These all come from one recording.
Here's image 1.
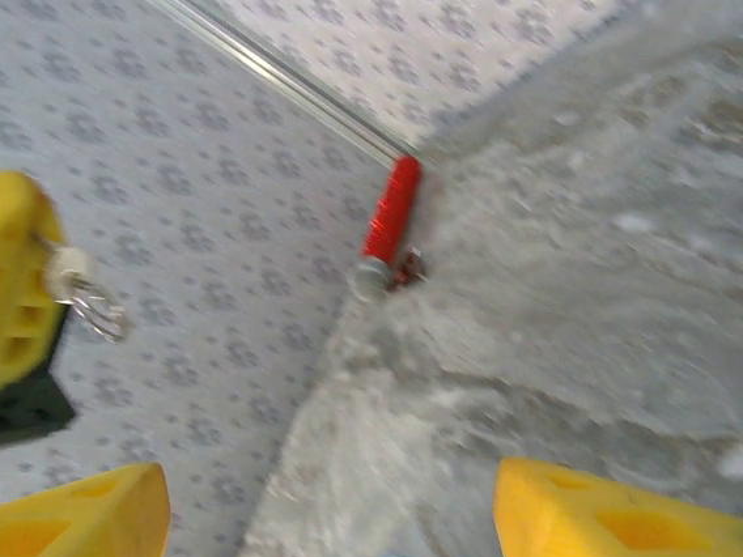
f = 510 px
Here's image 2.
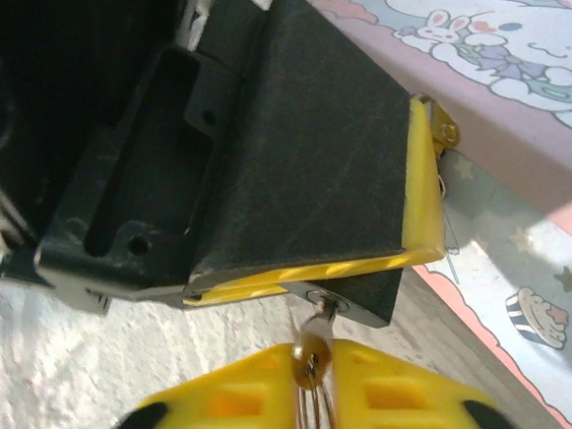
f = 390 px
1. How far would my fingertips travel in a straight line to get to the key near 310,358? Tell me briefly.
The key near 310,358 is 1.0 centimeters away.
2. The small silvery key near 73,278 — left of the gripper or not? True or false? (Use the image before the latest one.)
true
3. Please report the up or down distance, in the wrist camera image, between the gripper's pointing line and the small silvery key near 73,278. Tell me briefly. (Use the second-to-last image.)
You need 1.2 centimeters up.
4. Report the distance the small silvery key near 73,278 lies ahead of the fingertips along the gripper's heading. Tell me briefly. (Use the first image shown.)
Estimated 6.9 centimeters.
